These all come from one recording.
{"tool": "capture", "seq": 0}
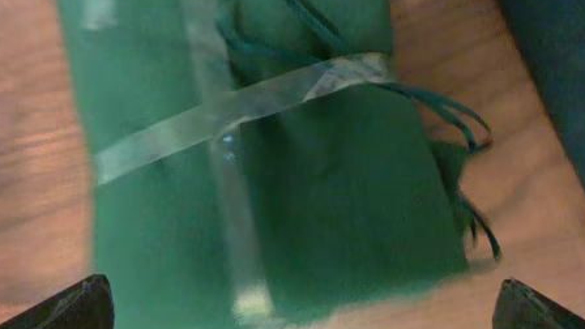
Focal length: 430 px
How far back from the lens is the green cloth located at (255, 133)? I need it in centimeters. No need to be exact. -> Somewhere near 15 centimeters.
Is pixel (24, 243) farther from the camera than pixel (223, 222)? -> Yes
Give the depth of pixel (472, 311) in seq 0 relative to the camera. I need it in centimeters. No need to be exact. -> About 17 centimeters from the camera.
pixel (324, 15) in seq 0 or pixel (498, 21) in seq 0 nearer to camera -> pixel (324, 15) in seq 0
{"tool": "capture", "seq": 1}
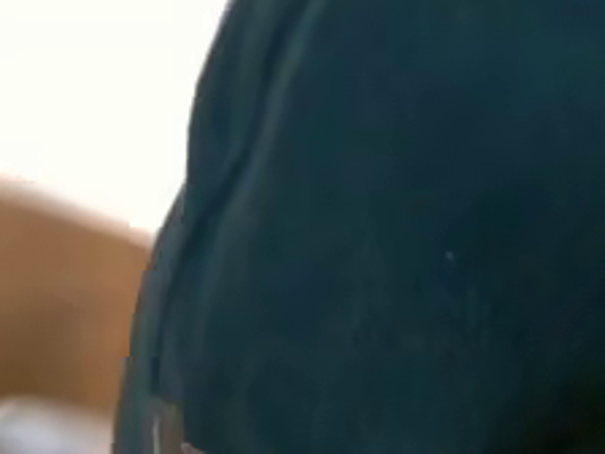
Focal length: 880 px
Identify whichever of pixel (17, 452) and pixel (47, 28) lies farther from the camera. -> That would be pixel (47, 28).
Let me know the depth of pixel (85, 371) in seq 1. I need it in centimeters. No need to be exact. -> That's 56 centimeters.
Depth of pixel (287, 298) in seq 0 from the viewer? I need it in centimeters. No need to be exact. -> 14 centimeters, roughly.
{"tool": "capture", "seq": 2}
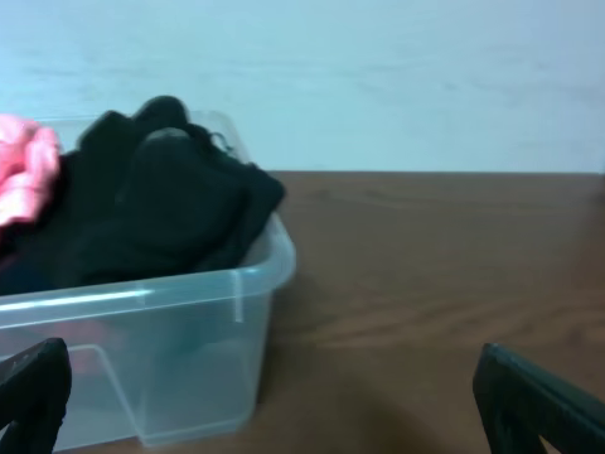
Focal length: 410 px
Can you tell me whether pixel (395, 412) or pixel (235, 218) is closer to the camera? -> That's pixel (235, 218).
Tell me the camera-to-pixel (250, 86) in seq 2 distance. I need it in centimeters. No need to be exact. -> Roughly 55 centimeters.
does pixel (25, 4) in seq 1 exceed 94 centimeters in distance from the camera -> No
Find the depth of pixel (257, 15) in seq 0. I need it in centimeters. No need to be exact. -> Close to 15 centimeters.
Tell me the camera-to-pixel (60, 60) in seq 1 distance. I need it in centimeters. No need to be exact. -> It's roughly 59 centimeters from the lens.
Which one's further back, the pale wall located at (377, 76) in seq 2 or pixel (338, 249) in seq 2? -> It would be the pale wall located at (377, 76) in seq 2.
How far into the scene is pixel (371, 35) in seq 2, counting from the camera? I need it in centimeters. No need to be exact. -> Maybe 54 centimeters.
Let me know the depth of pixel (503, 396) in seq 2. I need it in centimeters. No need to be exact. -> I'd say 9 centimeters.
